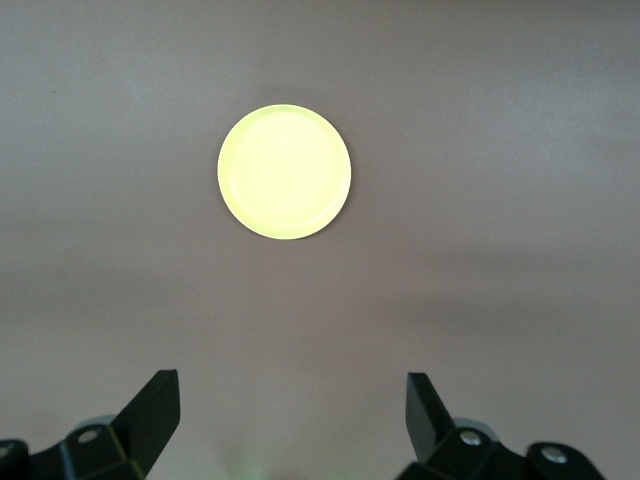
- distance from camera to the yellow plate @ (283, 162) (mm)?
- 550mm
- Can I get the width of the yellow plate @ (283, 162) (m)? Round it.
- 0.19m
